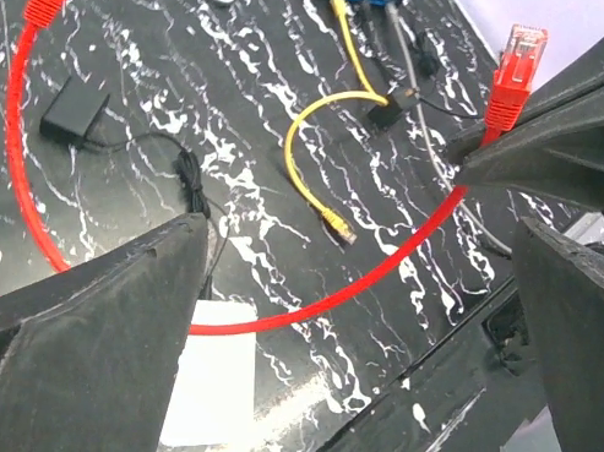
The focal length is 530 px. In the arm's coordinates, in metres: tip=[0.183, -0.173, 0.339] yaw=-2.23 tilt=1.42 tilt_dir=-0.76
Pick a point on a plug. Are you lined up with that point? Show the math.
Plug: at (341, 227)
Where the gripper would land if lowered vertically: (126, 370)
Error right in the picture ≈ 0.174 m
Error up in the picture ≈ 0.150 m
Picture right, in the arm's axes = (cos(yaw), sin(yaw)) = (cos(-2.23), sin(-2.23)) = (-0.612, -0.790)
Picture up, in the arm's axes = (-sin(yaw), cos(yaw)) = (0.790, -0.612)
Move = error right × picture right + error up × picture up = 0.174 × (-0.612, -0.790) + 0.150 × (0.790, -0.612) = (0.012, -0.229) m
Goal = tip + move = (0.183, -0.173) + (0.012, -0.229) = (0.195, -0.402) m
Length of the move = √(0.012² + (-0.229)²) = 0.229 m
Lined up (within 0.02 m)? 0.229 ≥ 0.02, so no
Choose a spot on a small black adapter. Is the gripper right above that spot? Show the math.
Small black adapter: at (74, 109)
Where the gripper would land if lowered vertically: (126, 370)
Error right in the picture ≈ -0.085 m
Error up in the picture ≈ 0.192 m
Picture right, in the arm's axes = (cos(yaw), sin(yaw)) = (cos(-2.23), sin(-2.23)) = (-0.612, -0.790)
Picture up, in the arm's axes = (-sin(yaw), cos(yaw)) = (0.790, -0.612)
Move = error right × picture right + error up × picture up = -0.085 × (-0.612, -0.790) + 0.192 × (0.790, -0.612) = (0.204, -0.050) m
Goal = tip + move = (0.183, -0.173) + (0.204, -0.050) = (0.387, -0.223) m
Length of the move = √(0.204² + (-0.050)²) = 0.210 m
Lined up (within 0.02 m)? 0.210 ≥ 0.02, so no
